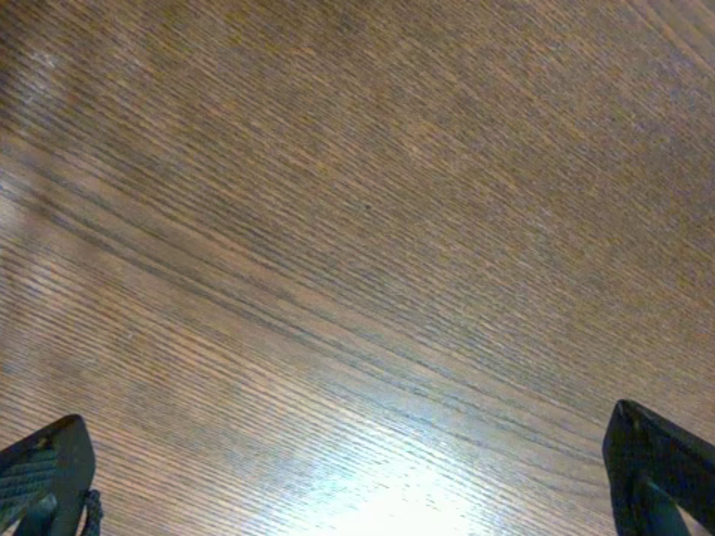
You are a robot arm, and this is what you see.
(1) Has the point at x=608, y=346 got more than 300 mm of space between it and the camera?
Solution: No
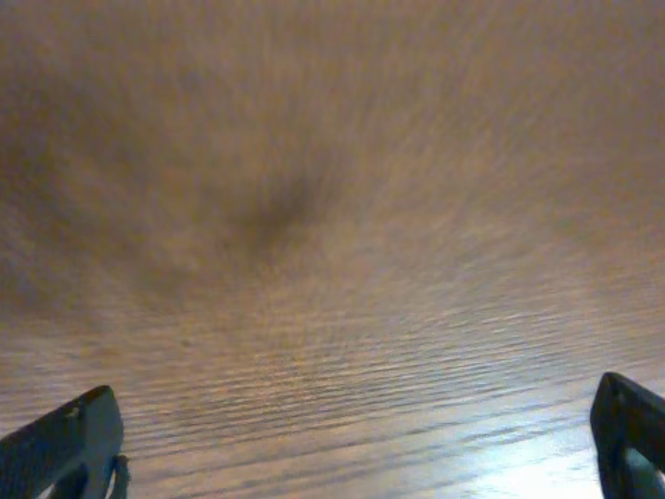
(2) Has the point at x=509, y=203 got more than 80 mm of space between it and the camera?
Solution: Yes
